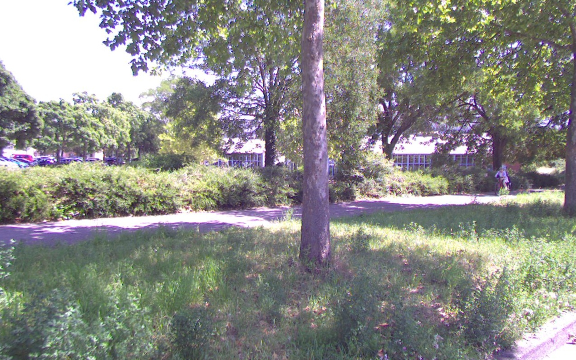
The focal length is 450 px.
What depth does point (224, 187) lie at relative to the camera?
1413 cm

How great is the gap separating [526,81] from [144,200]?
1475cm

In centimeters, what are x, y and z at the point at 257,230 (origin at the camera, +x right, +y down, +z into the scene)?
(-62, 99, 919)

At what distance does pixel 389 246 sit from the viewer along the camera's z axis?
7845 mm

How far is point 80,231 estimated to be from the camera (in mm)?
9014

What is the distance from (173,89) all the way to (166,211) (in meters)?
9.17

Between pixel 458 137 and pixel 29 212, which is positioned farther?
pixel 458 137

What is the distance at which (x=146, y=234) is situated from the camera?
26.1 ft

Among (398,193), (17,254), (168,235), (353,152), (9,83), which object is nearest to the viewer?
(17,254)

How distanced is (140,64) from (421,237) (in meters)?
5.83

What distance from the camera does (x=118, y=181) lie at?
11721 mm

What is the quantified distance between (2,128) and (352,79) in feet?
105

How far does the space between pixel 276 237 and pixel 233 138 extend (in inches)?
516

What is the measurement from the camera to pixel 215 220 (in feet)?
36.4

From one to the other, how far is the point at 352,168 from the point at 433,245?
10.4 meters

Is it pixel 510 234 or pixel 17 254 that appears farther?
pixel 510 234

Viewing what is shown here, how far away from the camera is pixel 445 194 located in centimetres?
2361

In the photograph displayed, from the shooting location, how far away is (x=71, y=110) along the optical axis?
52.9 meters

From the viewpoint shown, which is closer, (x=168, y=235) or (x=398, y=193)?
(x=168, y=235)

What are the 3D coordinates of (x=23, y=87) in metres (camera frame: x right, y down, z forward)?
(-22.84, -7.70, 37.62)

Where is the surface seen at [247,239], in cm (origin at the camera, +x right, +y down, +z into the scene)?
(-74, 103, 805)

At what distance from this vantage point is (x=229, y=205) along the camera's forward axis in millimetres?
14258

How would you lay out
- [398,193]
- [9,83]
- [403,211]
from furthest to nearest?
1. [9,83]
2. [398,193]
3. [403,211]
